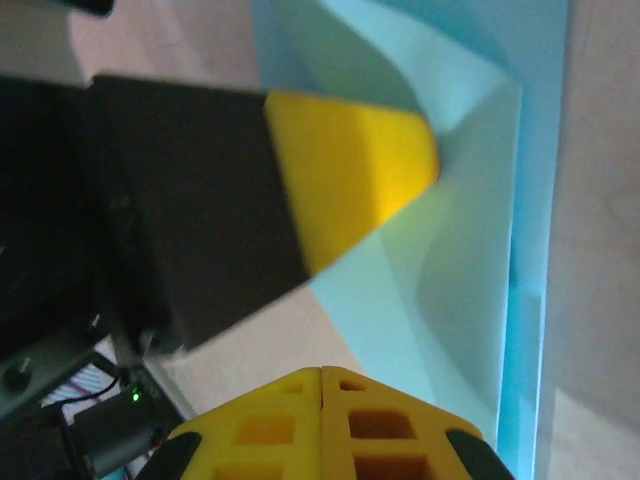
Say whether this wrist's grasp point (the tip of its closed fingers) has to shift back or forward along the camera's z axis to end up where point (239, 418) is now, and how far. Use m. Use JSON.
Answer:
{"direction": "back", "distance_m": 0.024}

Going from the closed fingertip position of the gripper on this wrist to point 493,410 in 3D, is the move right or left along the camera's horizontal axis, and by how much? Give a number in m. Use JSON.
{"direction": "right", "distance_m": 0.044}

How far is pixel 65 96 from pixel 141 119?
0.022 m

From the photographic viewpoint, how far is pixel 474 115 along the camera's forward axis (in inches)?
3.35

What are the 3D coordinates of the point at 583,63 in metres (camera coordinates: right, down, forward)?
(0.047, -0.031, 0.068)

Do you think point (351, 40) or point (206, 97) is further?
point (351, 40)

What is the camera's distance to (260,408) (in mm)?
71

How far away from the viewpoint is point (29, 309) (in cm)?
7.6

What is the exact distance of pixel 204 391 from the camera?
0.271m

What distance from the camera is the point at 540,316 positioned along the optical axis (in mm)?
85

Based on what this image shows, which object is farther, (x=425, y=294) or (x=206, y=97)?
(x=425, y=294)

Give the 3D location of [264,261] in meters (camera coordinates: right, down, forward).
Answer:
(-0.010, 0.004, 0.074)

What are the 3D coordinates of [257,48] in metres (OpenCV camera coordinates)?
(-0.020, -0.066, 0.134)

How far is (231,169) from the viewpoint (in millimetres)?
71

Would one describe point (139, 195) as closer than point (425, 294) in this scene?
Yes

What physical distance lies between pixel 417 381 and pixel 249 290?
69mm

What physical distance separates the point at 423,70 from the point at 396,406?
0.073 metres

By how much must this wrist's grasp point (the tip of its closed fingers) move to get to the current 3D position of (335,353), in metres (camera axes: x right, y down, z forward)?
(0.006, 0.006, 0.052)

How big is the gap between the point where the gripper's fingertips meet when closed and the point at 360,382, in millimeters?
16

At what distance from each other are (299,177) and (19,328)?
0.214ft

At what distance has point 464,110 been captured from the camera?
86 millimetres

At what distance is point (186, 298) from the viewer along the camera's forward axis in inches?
3.08

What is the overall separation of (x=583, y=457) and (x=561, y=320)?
0.105 ft

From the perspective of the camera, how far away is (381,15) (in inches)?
3.77

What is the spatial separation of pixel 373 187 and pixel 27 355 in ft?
0.256
